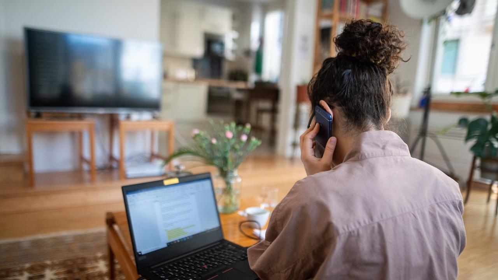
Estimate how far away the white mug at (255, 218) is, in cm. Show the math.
Endpoints: (243, 214), (270, 214)
Physical span ≈ 10.8 cm
Span in pixels = 270 − 243 = 27 px
Focal length ≈ 330 px
Depth = focal length × physical span ÷ span in pixels = 330 × 10.8 ÷ 27 = 132.0 cm
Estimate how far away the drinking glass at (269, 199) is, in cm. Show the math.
Endpoints: (269, 186), (269, 209)
Physical span ≈ 11.1 cm
Span in pixels = 209 − 186 = 23 px
Depth = focal length × physical span ÷ span in pixels = 330 × 11.1 ÷ 23 = 159.3 cm
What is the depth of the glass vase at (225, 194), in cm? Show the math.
Endpoints: (230, 173), (230, 213)
Physical span ≈ 18.2 cm
Span in pixels = 213 − 173 = 40 px
Depth = focal length × physical span ÷ span in pixels = 330 × 18.2 ÷ 40 = 150.2 cm
